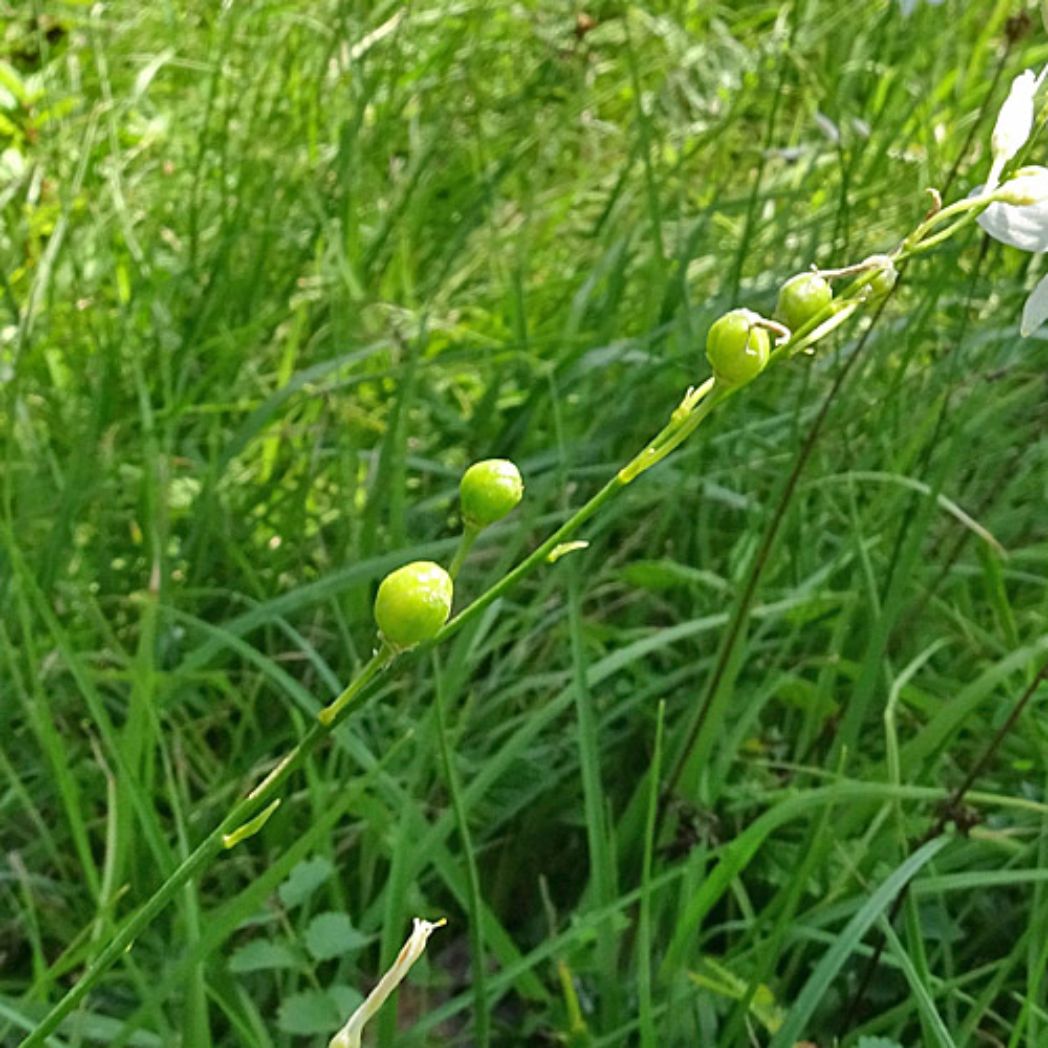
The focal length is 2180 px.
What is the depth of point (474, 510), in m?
0.209
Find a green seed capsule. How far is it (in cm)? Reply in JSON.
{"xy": [413, 602], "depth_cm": 20.1}
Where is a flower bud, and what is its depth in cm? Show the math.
Position in the image: (1015, 118)
Opposite edges: (996, 168), (1030, 70)
Size in pixels = √((1030 - 996)² + (168 - 70)²) = 104 px
Actual size ≈ 1.1 cm
Depth = focal length · actual size / size in pixels = 2180 · 1.1 / 104 = 23.1 cm
